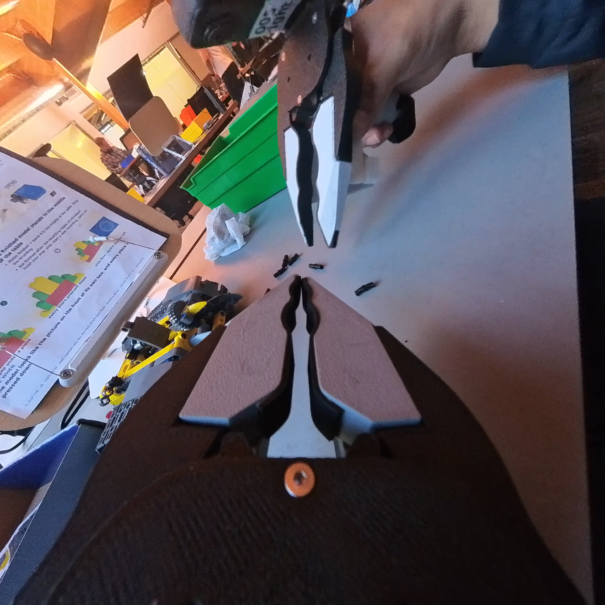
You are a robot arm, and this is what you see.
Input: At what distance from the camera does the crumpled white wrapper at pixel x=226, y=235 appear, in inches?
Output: Somewhere near 16.2 inches.
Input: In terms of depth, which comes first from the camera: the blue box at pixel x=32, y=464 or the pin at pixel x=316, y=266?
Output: It's the pin.
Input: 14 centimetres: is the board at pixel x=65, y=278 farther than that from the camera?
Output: Yes.
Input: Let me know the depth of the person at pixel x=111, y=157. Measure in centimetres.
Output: Maybe 437.9 centimetres.
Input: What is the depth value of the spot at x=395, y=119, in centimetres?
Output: Somewhere near 23.4 centimetres.
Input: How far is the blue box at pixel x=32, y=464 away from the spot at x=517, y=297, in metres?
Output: Straight line: 0.494 metres.
